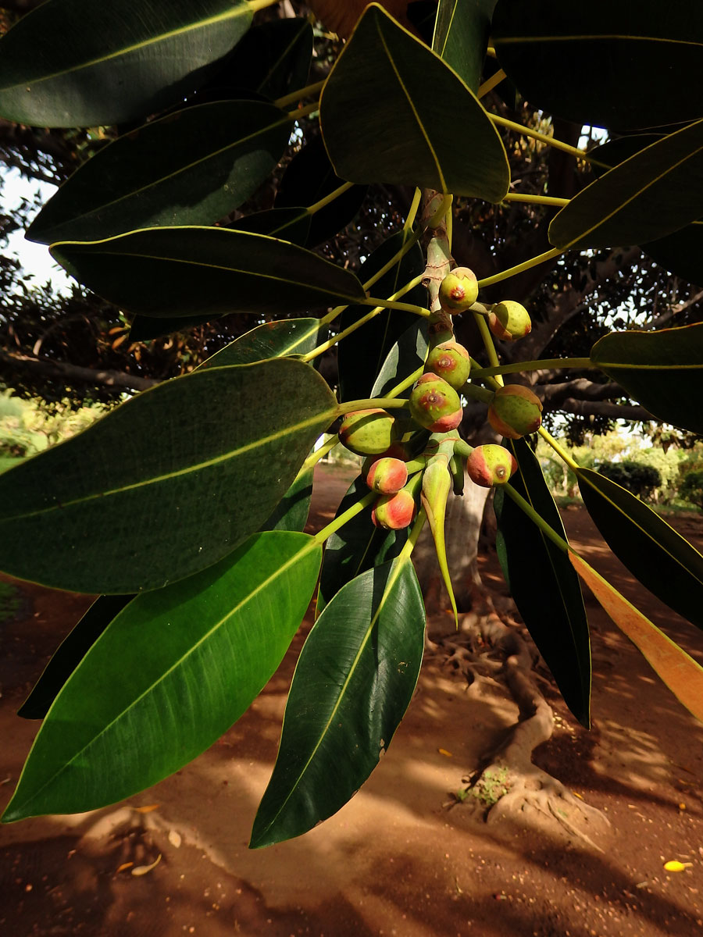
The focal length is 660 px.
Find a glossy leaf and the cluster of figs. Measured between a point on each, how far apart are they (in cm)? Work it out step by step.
Glossy leaf: at (206, 272), depth ≈ 25.4 cm
Cluster of figs: at (442, 418), depth ≈ 24.8 cm
Gap in the image plane ≈ 10.7 cm
Depth gap = 25.4 − 24.8 = 0.6 cm
Distance = √(gap in the image plane² + depth gap²) = √(10.7² + 0.6²) = 10.7 cm
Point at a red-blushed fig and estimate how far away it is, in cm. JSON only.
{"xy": [369, 431], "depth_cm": 26.7}
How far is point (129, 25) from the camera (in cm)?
30.4
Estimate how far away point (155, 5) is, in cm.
30.6
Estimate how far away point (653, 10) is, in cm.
26.3
